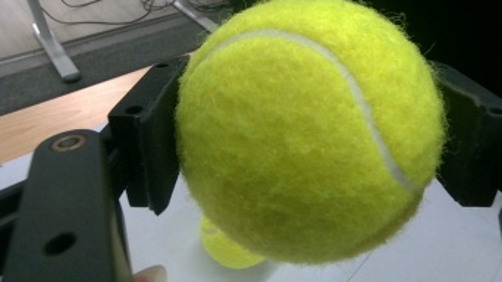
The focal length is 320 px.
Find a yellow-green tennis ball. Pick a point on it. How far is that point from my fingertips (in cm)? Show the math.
Where the fingertips would meet: at (291, 91), depth ≈ 10.8 cm
Yellow-green tennis ball: at (232, 256), depth ≈ 24.0 cm
Forward = object depth − fingertip depth = 24.0 − 10.8 = 13.2 cm
Right of the fingertips ≈ -3.9 cm
Down from the fingertips ≈ 11.8 cm
Distance = √(forward² + right² + down²) = √(13.2² + (-3.9)² + 11.8²) = 18.1 cm
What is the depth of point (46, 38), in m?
1.561
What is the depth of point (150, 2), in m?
2.126
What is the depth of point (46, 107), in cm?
40.7
